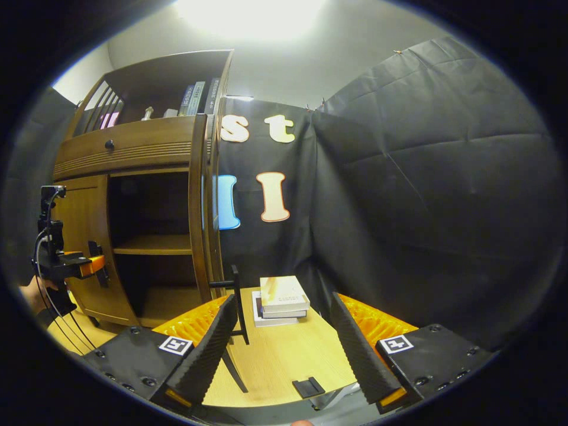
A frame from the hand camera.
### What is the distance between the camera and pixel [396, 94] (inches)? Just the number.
21.0

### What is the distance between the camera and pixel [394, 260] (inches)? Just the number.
24.4

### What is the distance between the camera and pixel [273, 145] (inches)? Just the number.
46.9

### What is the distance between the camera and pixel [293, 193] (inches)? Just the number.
47.5

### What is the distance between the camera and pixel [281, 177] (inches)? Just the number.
45.9

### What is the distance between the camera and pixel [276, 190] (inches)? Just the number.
45.0

